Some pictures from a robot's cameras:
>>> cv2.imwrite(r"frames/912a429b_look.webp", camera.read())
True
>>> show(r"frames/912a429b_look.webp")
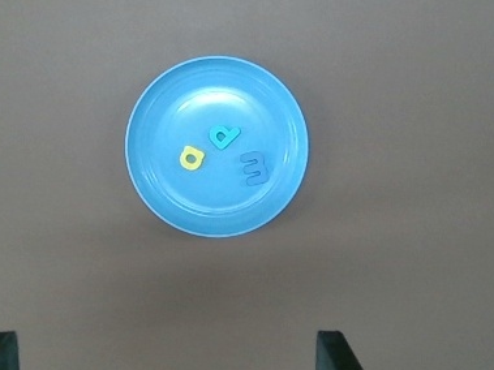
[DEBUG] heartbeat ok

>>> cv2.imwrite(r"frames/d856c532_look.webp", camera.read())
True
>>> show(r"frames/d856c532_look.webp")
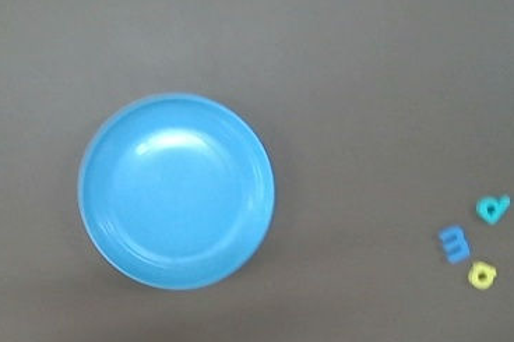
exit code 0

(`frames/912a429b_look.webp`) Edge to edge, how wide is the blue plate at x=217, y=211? 19.8 centimetres.
